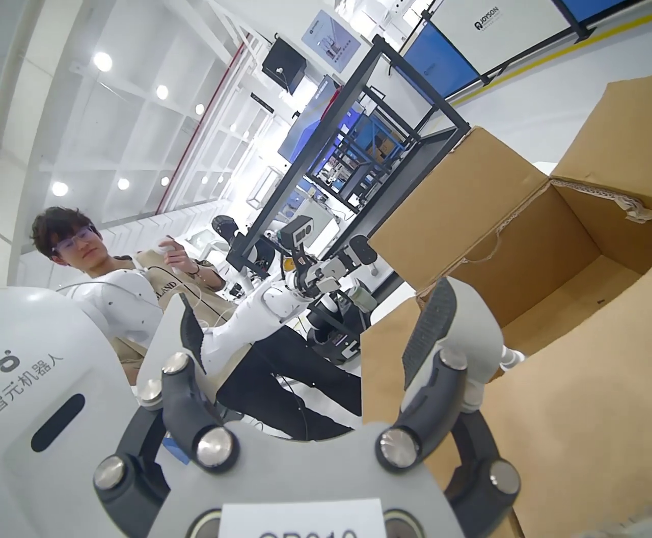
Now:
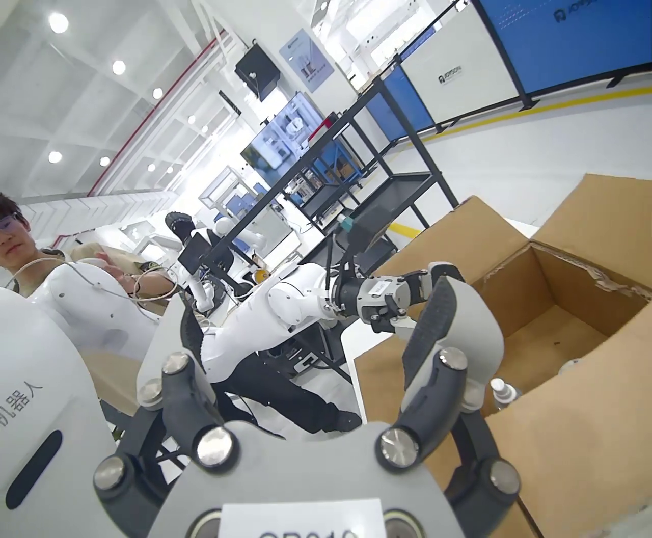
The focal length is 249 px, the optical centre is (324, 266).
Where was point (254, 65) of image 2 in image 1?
[279, 59]
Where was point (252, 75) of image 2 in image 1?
[279, 70]
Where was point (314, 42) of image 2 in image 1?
[336, 20]
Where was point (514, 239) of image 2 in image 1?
[529, 178]
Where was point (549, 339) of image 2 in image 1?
[591, 298]
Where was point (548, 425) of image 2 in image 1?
[544, 395]
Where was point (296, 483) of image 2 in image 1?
on the gripper
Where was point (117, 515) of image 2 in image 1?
on the gripper
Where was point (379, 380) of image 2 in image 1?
[379, 352]
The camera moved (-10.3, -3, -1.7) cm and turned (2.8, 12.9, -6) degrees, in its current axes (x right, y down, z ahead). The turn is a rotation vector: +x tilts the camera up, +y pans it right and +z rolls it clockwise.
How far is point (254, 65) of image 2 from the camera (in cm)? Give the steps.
Same point in image 1: (279, 59)
Lens distortion: too large to triangulate
Depth by eye ≈ 362.0 cm
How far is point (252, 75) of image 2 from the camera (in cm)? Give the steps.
Same point in image 1: (279, 70)
Lens distortion: too large to triangulate
Depth by eye ≈ 367.4 cm
